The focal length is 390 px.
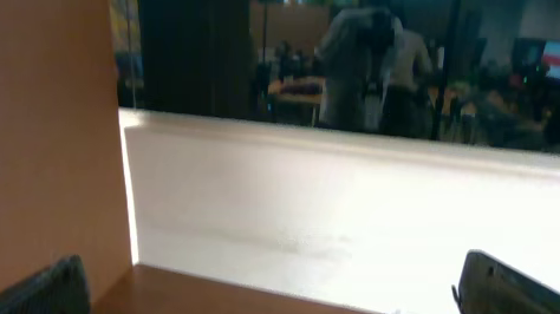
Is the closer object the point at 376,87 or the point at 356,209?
the point at 356,209

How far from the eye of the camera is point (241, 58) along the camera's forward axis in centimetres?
101.1

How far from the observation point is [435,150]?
0.731m

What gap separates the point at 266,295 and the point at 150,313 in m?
0.255

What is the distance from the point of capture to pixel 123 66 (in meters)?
0.879

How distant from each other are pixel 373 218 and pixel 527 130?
0.450 metres

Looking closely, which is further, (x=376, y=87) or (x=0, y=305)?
(x=376, y=87)

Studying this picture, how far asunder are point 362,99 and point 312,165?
0.295 m

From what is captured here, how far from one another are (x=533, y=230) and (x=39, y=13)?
94.6 centimetres

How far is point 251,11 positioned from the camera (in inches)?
38.79

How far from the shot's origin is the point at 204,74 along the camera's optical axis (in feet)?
3.205

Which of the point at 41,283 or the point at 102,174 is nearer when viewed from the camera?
the point at 41,283

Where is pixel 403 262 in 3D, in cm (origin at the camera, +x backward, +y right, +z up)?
(-80.6, 25.6, -21.8)

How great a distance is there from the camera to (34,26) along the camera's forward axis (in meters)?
0.605

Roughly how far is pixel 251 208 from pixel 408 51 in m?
0.528

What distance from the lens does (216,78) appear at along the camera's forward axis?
100.0cm

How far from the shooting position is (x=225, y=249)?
0.910 metres

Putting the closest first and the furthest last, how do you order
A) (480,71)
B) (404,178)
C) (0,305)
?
(0,305) < (404,178) < (480,71)

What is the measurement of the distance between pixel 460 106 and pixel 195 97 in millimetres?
653

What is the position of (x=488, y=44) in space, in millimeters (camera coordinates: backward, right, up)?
(-862, 477, 258)

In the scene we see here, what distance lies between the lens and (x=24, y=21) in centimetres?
58.5

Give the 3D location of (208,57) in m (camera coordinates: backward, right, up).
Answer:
(-0.973, -0.183, 0.257)

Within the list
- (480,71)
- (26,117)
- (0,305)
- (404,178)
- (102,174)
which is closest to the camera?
(0,305)
